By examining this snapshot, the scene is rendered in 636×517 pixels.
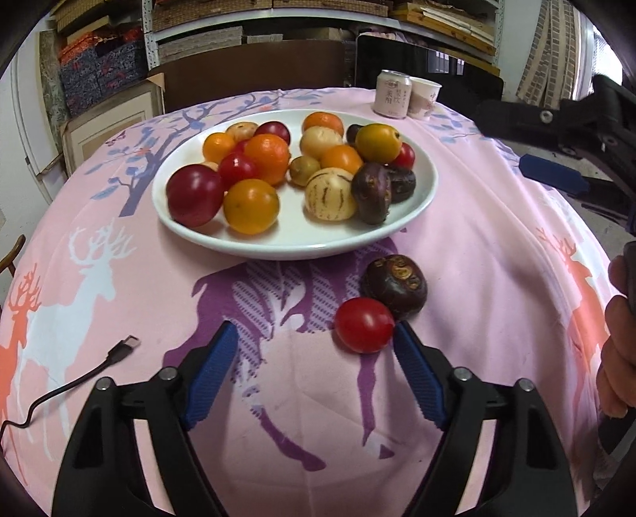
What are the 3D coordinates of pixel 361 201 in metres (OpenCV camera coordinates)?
(0.029, -0.038, 0.147)

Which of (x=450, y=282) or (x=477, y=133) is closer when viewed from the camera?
(x=450, y=282)

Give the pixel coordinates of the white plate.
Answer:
[290,245]

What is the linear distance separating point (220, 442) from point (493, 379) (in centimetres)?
16.0

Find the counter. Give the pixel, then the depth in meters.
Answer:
(497, 247), 0.180 meters

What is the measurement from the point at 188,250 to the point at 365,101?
1.582 ft

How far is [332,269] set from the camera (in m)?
0.16

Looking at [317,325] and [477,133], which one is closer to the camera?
[317,325]

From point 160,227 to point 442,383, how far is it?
225 mm

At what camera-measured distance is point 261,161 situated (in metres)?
0.18

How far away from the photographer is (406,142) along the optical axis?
227mm

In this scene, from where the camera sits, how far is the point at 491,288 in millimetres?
152

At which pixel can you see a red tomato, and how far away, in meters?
[364, 325], 0.113 meters

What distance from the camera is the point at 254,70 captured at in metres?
0.80

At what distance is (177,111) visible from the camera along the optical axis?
1.361ft

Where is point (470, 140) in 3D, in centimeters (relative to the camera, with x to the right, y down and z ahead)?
(28.2, -22.0, 33.5)

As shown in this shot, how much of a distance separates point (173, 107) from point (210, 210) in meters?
1.08

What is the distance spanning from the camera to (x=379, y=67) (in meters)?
2.05

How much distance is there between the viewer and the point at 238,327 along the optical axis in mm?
134

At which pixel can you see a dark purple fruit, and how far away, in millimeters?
(396, 286), 128 millimeters

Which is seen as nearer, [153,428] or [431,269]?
[153,428]
